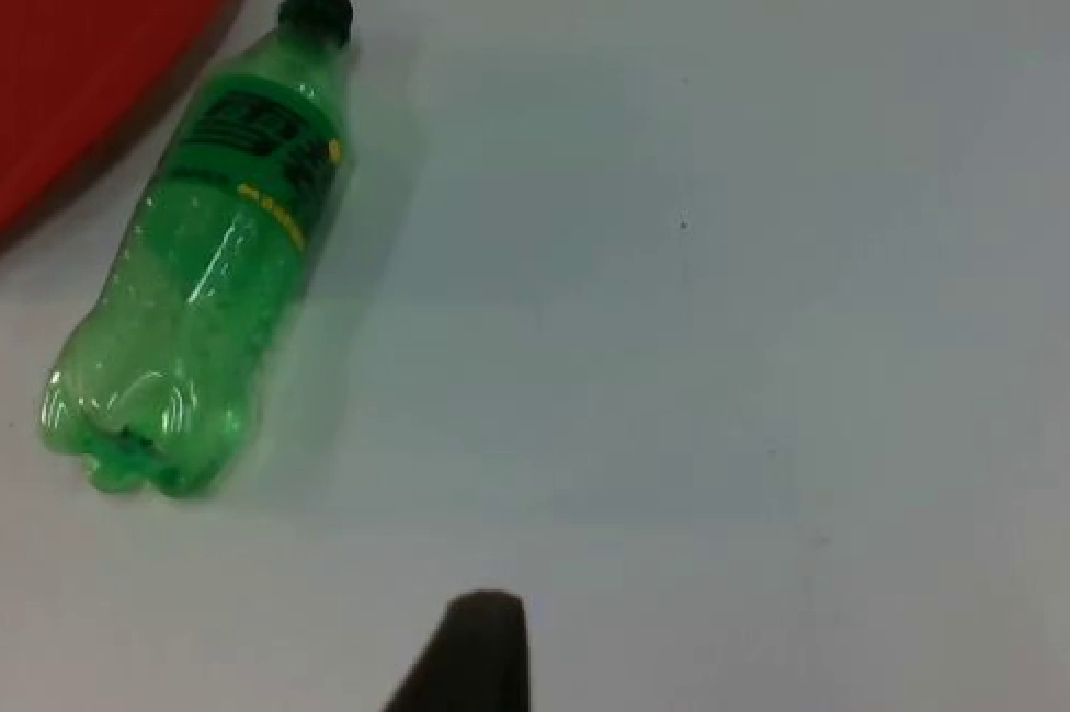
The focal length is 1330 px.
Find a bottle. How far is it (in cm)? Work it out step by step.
Position in the image: (152, 386)
Endpoints: (140, 198), (302, 281)
Size in pixels = sqrt((302 - 140)^2 + (281 - 198)^2) = 182 px
True size: about 6.3 cm
Distance from the camera = focal length * true size / size in pixels = 1330 * 6.3 / 182 = 46.0 cm
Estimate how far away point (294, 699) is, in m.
0.41
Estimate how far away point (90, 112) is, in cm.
55.8
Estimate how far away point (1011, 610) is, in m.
0.42
